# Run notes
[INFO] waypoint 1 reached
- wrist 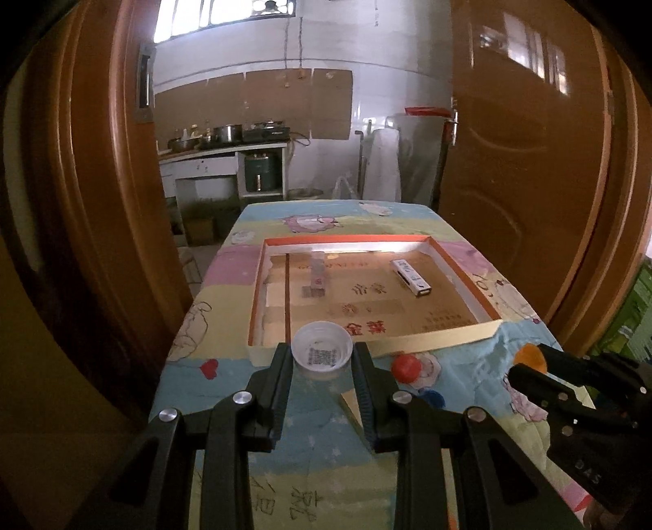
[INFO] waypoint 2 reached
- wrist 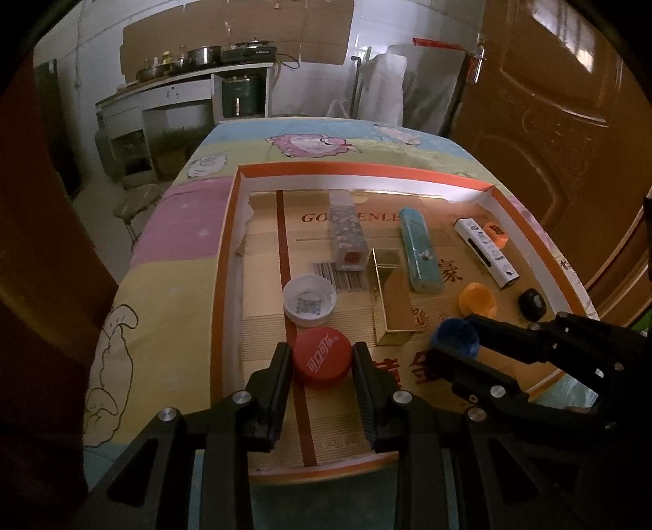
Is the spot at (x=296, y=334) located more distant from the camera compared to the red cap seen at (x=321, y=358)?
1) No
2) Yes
2

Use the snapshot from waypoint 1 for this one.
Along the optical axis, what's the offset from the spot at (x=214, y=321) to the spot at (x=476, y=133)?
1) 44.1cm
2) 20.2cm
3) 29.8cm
1

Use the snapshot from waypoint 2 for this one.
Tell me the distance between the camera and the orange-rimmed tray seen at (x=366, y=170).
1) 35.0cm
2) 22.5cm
2

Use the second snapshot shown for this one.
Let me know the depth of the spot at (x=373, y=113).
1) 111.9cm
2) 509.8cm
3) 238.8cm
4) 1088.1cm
1

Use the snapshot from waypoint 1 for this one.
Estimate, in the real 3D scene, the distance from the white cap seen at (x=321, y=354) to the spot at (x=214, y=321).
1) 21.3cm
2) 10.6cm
1

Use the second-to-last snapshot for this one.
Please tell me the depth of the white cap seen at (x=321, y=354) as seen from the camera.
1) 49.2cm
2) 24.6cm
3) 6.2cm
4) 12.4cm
4

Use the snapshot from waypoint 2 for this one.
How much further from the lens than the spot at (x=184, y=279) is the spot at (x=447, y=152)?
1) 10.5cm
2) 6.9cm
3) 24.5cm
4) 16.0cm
3

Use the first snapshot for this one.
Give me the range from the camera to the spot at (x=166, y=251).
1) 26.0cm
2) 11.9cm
1

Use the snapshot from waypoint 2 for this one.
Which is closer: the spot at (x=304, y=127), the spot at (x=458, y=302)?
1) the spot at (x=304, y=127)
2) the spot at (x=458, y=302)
2

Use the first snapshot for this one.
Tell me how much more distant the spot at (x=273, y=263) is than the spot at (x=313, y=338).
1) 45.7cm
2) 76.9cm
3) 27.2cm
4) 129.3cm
3

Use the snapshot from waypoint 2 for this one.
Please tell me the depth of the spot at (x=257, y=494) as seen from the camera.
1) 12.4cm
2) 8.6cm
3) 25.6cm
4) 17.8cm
2

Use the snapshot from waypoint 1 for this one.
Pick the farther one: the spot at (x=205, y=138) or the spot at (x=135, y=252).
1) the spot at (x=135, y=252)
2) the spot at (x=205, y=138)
2

